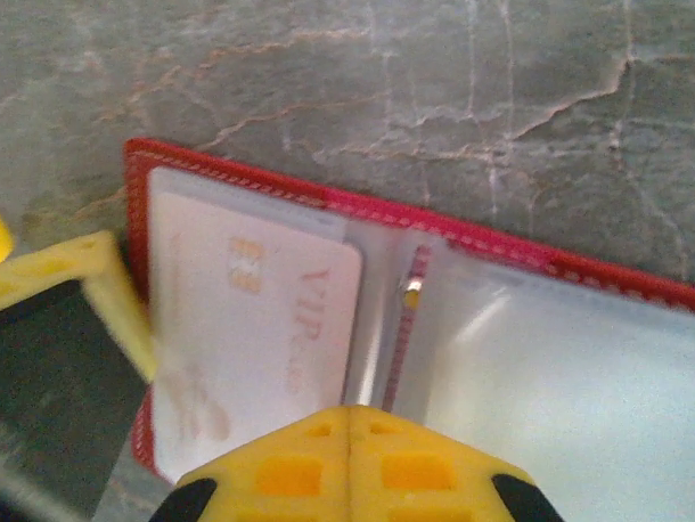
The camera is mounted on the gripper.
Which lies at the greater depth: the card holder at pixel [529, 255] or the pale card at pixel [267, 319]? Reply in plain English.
Between the card holder at pixel [529, 255] and the pale card at pixel [267, 319], the object deeper in the scene is the pale card.
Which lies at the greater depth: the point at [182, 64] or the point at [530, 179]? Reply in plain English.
Between the point at [182, 64] and the point at [530, 179], the object deeper in the scene is the point at [182, 64].
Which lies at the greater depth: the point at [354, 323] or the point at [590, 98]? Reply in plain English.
Between the point at [354, 323] and the point at [590, 98], the object deeper in the scene is the point at [354, 323].
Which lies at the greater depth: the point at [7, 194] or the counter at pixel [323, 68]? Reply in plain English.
Between the point at [7, 194] and the counter at pixel [323, 68], the object deeper in the scene is the point at [7, 194].
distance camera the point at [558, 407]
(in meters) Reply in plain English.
The camera sees the point at [558, 407] at a depth of 0.081 metres.
